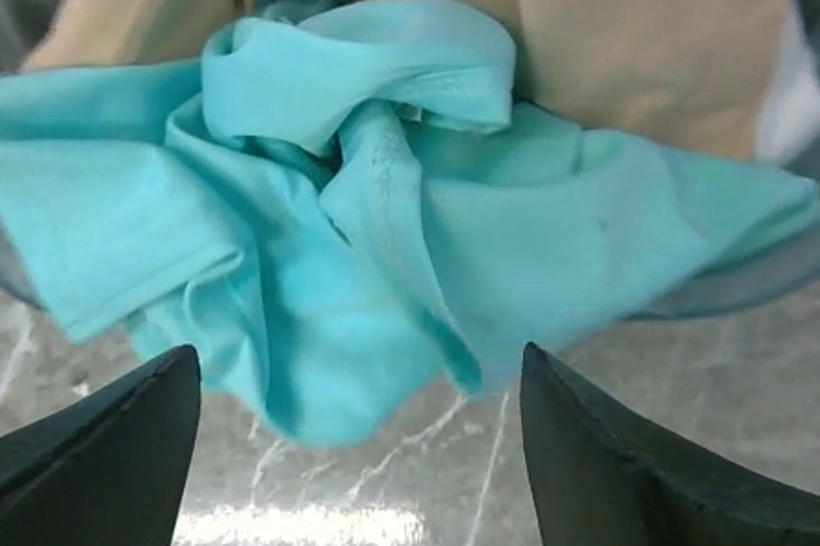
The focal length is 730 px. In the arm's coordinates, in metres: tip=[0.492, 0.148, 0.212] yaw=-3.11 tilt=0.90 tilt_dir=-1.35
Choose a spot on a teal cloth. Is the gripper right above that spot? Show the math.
Teal cloth: pixel (323, 203)
Spot straight below the gripper: (419, 338)
Gap right in the picture ~ -0.023 m
Gap up in the picture ~ 0.038 m
Picture right, in the arm's axes = (cos(yaw), sin(yaw)) = (cos(-3.11), sin(-3.11)) = (-1.000, -0.032)
Picture up, in the arm's axes = (-sin(yaw), cos(yaw)) = (0.032, -1.000)
Move = gap right * picture right + gap up * picture up = -0.023 * (-1.000, -0.032) + 0.038 * (0.032, -1.000) = (0.024, -0.037) m
New position = tip + move = (0.492, 0.148) + (0.024, -0.037) = (0.516, 0.111) m
Distance to move = sqrt(0.024**2 + (-0.037)**2) = 0.044 m
Lined up (within 0.02 m)? 0.044 >= 0.02, so no
